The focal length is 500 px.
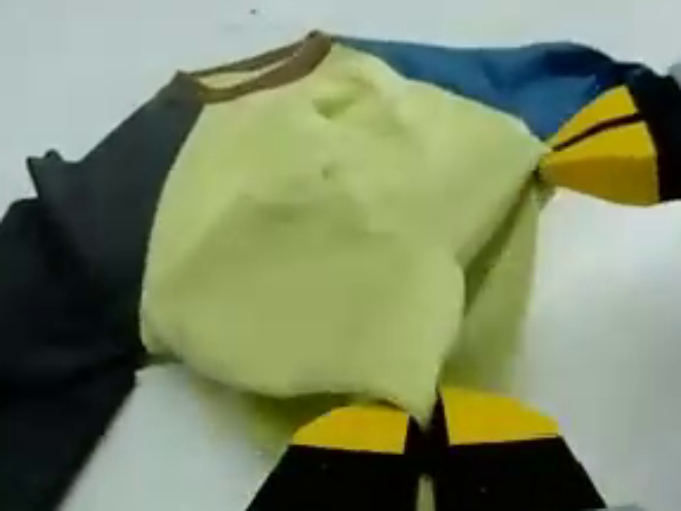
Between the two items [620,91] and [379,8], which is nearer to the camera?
[620,91]

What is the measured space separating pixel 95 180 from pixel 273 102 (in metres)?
0.131

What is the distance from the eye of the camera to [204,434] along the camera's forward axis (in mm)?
205

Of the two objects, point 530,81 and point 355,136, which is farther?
point 530,81

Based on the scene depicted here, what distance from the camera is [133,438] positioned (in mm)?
201

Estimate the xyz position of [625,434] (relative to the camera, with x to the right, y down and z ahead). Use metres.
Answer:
(0.128, 0.090, 0.200)

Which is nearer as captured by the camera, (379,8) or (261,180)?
(261,180)

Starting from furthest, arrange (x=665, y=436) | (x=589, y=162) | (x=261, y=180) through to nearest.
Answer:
(x=261, y=180) → (x=665, y=436) → (x=589, y=162)

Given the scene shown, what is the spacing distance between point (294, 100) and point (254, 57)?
0.087 meters

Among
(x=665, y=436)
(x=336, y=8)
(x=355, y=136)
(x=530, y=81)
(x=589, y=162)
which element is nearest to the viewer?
(x=589, y=162)

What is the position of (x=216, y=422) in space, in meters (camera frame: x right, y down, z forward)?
(-0.055, 0.074, 0.208)

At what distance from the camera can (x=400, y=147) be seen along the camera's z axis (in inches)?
12.03

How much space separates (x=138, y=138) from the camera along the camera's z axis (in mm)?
315

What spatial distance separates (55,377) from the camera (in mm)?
207

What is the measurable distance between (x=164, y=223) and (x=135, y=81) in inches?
6.49

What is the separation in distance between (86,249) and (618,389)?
27.8 centimetres

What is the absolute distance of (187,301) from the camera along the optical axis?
8.27 inches

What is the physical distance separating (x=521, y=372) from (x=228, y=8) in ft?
1.394

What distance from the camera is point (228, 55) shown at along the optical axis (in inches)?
15.42

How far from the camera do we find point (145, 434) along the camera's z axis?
203mm

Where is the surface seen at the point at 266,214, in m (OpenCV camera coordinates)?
(-0.034, -0.018, 0.225)

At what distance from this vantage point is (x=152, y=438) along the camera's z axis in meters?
0.202

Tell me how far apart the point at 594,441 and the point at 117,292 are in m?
0.238
